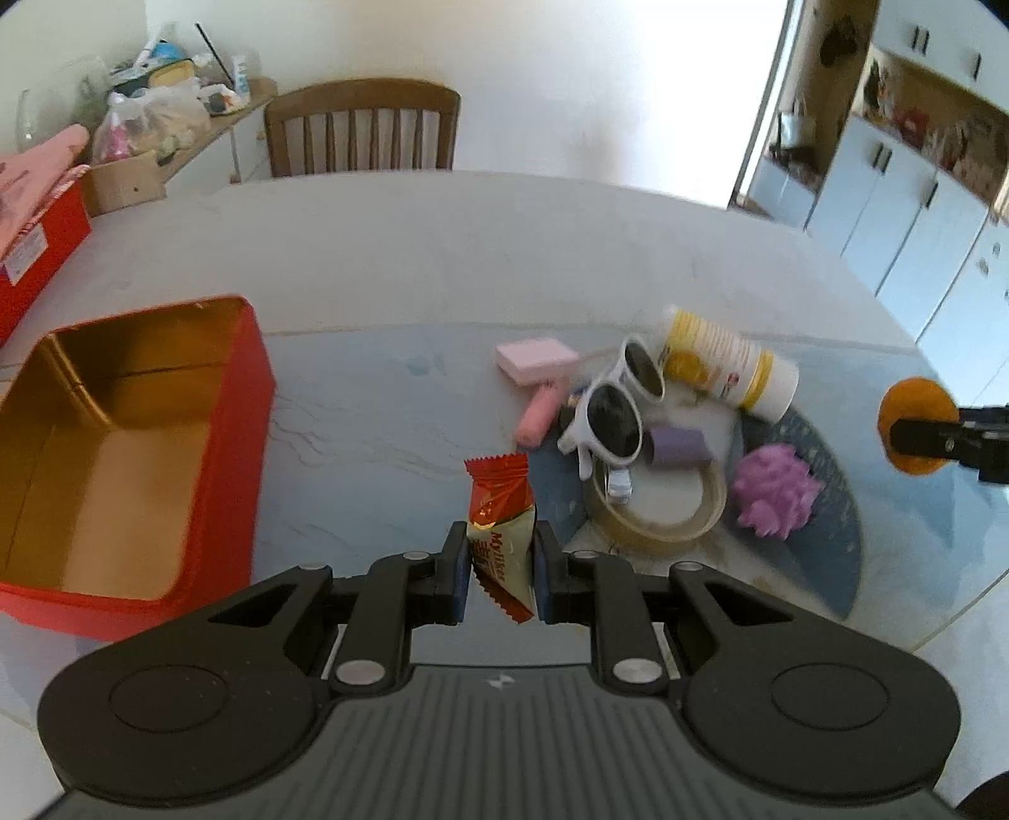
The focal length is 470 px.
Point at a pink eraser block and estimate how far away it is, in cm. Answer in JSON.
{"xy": [534, 360], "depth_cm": 28.2}
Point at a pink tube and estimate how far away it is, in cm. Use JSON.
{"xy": [548, 400], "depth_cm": 27.3}
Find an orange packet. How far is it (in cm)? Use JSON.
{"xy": [502, 508], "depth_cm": 13.3}
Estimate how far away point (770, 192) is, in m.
2.345
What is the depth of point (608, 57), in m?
0.886
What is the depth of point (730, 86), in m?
0.932
